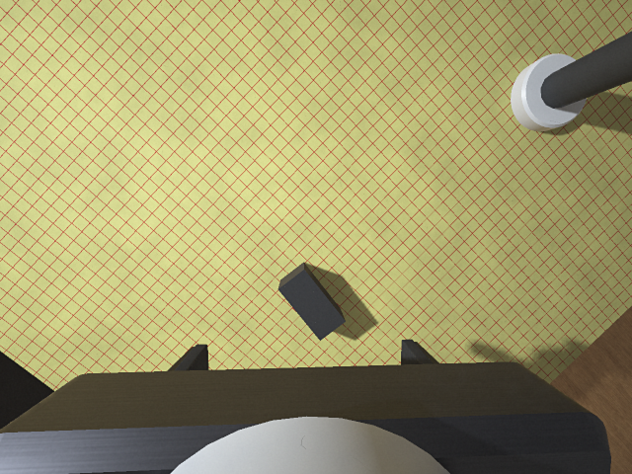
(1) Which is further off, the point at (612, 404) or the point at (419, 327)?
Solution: point at (612, 404)
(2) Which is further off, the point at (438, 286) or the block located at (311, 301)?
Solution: point at (438, 286)
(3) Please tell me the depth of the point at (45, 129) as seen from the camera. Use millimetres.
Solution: 316
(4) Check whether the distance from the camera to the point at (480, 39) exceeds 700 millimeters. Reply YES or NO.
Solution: NO
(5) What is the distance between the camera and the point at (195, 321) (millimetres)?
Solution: 353
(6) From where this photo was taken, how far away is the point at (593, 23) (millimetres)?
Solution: 343
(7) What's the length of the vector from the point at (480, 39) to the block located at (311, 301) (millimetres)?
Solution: 399
